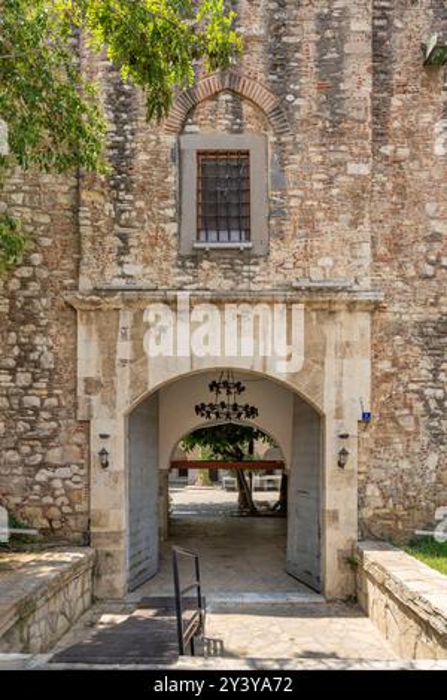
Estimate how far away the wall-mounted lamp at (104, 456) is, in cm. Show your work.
Opposite edges: (103, 447), (104, 469)
Real span ~ 27.3 cm
Span in the image = sqrt((104 - 103)**2 + (469 - 447)**2) = 22 px
Focal length ~ 600 px
Distance from the camera = focal length * real span / span in the image = 600 * 27.3 / 22 = 744.5 cm
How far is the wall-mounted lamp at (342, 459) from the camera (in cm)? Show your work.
Opposite edges: (345, 447), (340, 468)
Real span ~ 26.3 cm
Span in the image = sqrt((345 - 340)**2 + (468 - 447)**2) = 22 px
Distance from the camera = focal length * real span / span in the image = 600 * 26.3 / 22 = 717.3 cm
